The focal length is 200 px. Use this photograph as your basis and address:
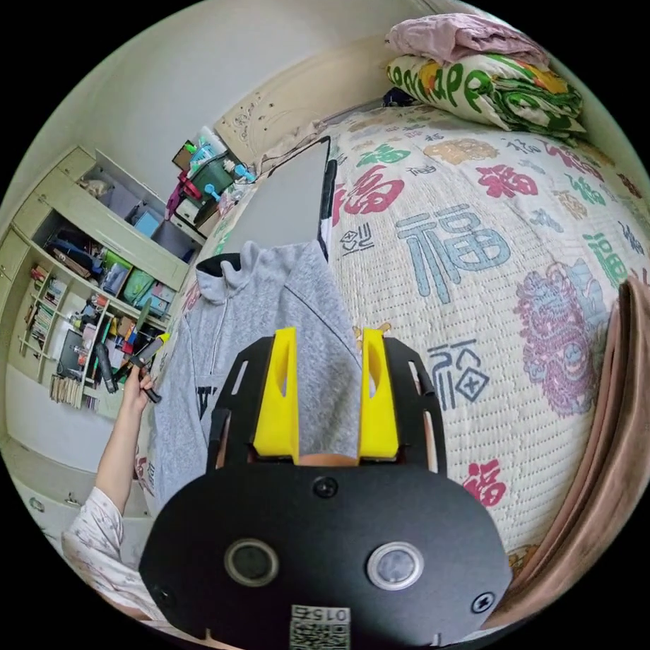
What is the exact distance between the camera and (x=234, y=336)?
48.6 cm

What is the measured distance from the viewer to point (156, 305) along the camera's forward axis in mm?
2570

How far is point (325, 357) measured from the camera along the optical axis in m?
0.310

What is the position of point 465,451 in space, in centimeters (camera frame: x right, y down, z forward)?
(17.7, 15.6, 18.1)

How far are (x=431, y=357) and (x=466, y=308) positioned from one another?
0.094m

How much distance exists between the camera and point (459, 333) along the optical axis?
9.74 inches

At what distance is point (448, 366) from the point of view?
0.782 feet

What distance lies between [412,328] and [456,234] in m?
0.218

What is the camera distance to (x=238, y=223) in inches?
40.12

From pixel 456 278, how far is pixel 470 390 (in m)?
0.178

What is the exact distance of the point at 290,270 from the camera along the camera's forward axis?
0.463 meters

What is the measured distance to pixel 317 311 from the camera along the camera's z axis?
1.150 feet

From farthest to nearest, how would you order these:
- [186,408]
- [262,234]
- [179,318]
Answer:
1. [179,318]
2. [262,234]
3. [186,408]

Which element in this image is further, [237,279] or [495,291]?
[237,279]

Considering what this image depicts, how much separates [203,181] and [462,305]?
2.800 m

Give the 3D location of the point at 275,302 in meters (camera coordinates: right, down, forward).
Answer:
(-0.110, -0.051, 0.432)

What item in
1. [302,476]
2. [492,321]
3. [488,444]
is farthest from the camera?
[492,321]

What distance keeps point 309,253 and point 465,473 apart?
466 millimetres

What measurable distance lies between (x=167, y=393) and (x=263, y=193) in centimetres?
119.5

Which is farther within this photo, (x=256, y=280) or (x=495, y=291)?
(x=256, y=280)

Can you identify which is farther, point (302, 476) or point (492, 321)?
point (492, 321)

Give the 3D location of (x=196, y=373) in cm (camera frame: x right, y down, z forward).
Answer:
(-39.7, 14.4, 53.2)

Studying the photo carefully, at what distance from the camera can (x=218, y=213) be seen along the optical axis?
1.900 meters
